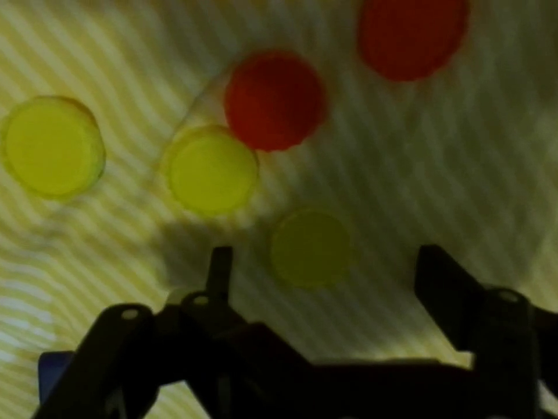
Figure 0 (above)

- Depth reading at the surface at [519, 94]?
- ~5.5 in
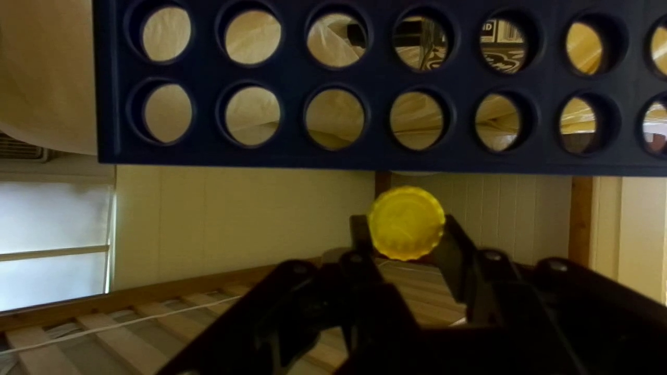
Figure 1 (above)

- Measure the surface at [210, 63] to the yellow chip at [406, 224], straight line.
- ~4.0 in
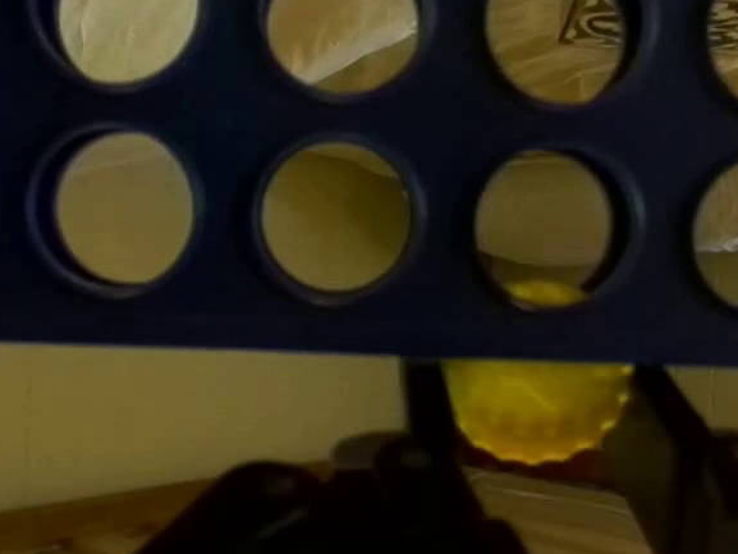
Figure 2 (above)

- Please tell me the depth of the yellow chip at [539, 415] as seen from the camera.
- ~6.2 in
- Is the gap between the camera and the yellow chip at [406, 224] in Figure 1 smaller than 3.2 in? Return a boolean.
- False
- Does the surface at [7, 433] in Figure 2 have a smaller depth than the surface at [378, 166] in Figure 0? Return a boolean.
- False
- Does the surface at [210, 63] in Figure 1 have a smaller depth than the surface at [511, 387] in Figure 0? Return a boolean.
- False
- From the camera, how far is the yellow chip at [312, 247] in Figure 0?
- ~6.2 in
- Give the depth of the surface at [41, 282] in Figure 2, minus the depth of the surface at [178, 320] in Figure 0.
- 1.1 in
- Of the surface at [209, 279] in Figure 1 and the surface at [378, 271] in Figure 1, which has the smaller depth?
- The surface at [378, 271] in Figure 1
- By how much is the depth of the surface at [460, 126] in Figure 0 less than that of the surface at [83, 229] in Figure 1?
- 38.1 in
